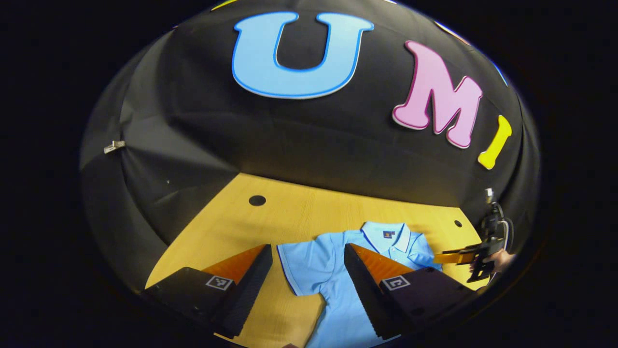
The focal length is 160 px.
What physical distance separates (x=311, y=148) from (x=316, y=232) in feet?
0.800

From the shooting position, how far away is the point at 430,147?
325mm

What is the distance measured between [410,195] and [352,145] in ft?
1.049

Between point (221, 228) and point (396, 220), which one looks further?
point (396, 220)

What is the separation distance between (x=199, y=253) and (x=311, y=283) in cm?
26.4

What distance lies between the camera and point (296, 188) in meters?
0.524

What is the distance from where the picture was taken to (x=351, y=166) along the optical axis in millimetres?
412

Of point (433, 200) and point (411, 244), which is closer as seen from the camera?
point (411, 244)

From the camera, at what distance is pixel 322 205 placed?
0.469 meters

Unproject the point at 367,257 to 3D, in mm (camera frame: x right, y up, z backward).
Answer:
(48, -76, -106)

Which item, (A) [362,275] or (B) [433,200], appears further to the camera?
(B) [433,200]

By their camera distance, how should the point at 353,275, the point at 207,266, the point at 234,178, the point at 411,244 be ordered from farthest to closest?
the point at 234,178
the point at 411,244
the point at 207,266
the point at 353,275

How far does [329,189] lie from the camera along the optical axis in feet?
1.743

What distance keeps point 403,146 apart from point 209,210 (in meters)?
0.578

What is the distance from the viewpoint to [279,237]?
34.9 cm

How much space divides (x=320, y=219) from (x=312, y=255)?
0.442 ft

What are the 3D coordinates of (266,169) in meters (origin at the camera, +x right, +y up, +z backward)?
(-0.131, 0.027, -0.461)

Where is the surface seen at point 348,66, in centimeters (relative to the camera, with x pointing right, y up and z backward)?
(7.8, 25.1, -22.6)

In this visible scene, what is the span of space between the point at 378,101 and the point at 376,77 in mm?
66

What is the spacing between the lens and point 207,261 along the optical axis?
240 mm

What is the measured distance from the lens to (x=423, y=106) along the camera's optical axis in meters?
0.252

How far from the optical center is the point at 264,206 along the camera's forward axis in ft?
1.420

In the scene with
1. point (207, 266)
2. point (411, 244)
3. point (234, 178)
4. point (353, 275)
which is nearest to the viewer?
point (353, 275)
